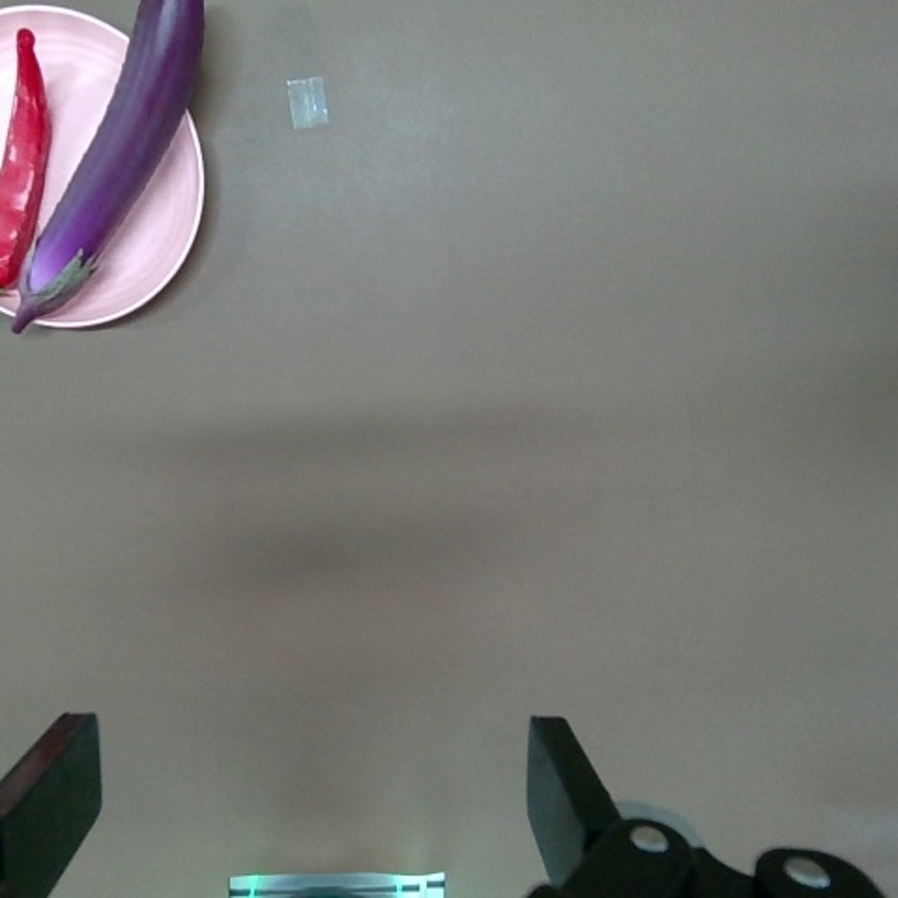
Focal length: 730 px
Input: To point the jaws dead-on at the red chili, how much should they move horizontally and vertically in the gripper frame? Report lengths in inches.
Output: left by 8.8 inches / up by 7.4 inches
Input: Which horizontal and vertical shift centers the end effector on the purple eggplant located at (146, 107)? Report lengths in inches.
Output: left by 4.7 inches / up by 9.8 inches
Input: How far off is the purple eggplant from whoever took this picture? Report lengths in inches.
Output: about 17.1 inches
Input: Looking down the gripper's axis, how far ahead of the tips is the red chili? Report lengths in inches.
Output: about 12.9 inches
